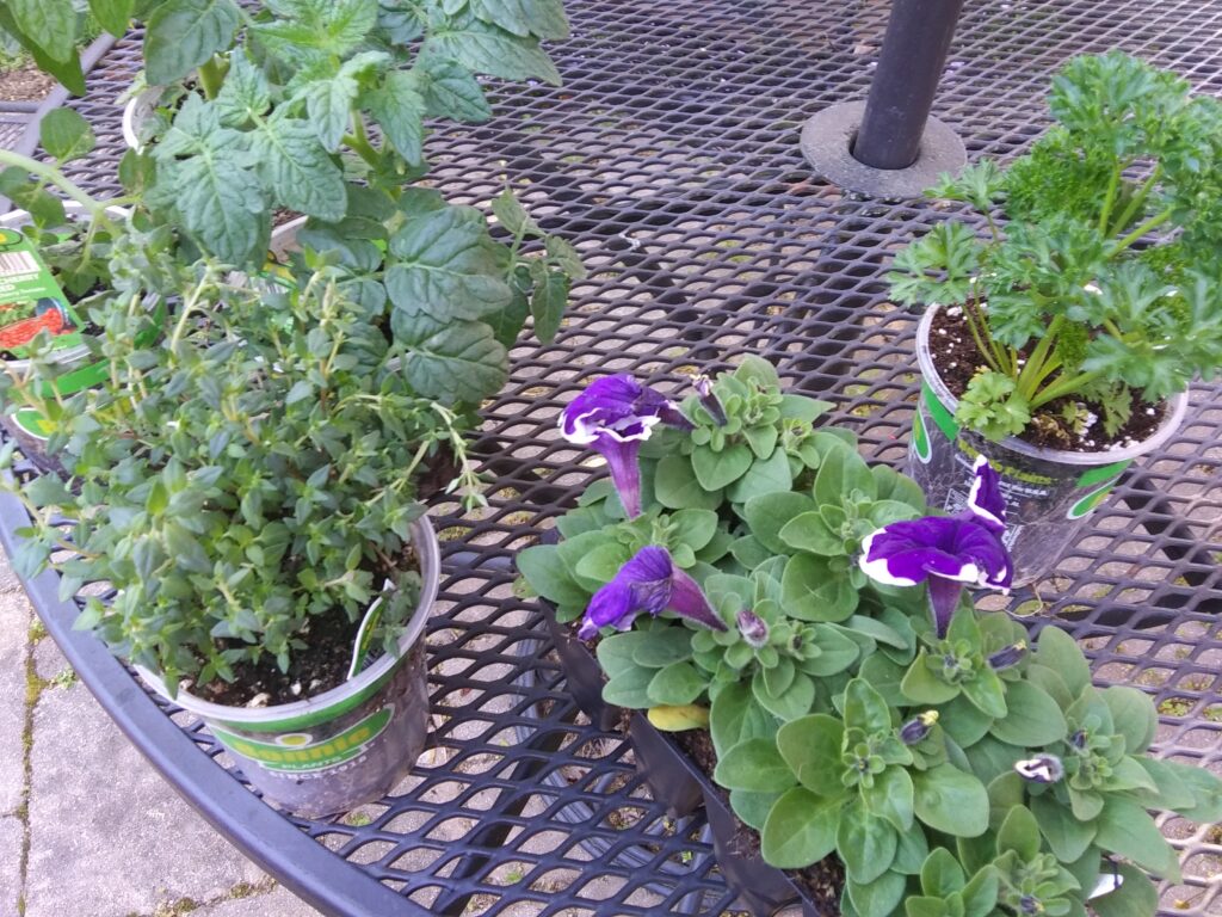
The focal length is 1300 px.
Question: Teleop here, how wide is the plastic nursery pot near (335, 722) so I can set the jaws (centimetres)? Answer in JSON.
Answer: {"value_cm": 11.1}

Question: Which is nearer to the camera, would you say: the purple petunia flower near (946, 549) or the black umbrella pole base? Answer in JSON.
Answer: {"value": "purple petunia flower"}

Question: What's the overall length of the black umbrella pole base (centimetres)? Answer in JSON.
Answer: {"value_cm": 9.4}

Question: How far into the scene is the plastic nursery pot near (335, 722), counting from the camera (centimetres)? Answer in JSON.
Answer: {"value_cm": 49.3}

